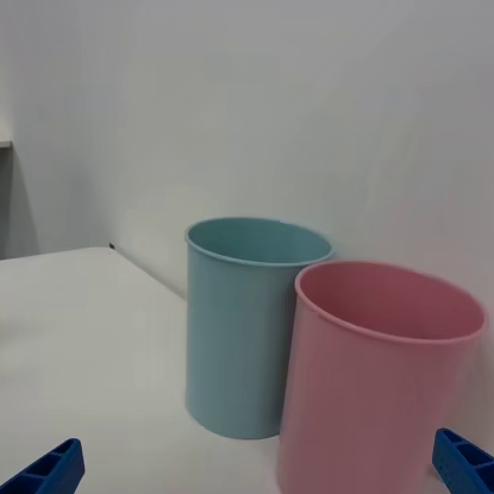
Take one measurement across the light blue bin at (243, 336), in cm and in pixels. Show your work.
True span ≈ 26.6 cm
Opposite edges: (259, 218), (259, 438)
Span in pixels = 438 - 218 = 220 px
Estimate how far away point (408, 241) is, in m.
0.485
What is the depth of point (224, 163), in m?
0.687
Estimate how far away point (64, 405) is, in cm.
56.6
